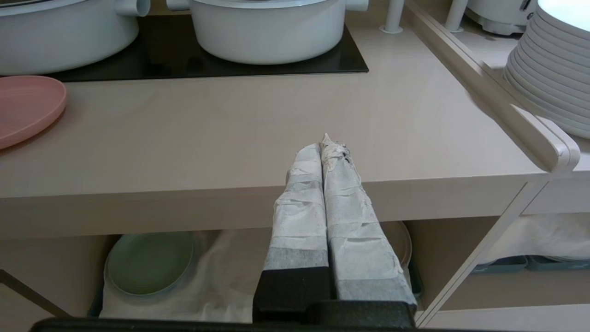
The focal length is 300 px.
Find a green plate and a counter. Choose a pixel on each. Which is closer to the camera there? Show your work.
Green plate: pixel (150, 263), depth ≈ 69.9 cm
Counter: pixel (230, 129), depth ≈ 40.8 cm
Comparison: 40.8 < 69.9
Closer: counter
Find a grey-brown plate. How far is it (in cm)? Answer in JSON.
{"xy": [401, 240], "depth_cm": 70.4}
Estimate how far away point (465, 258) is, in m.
0.496
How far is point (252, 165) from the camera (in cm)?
35.7
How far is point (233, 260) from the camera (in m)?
0.716
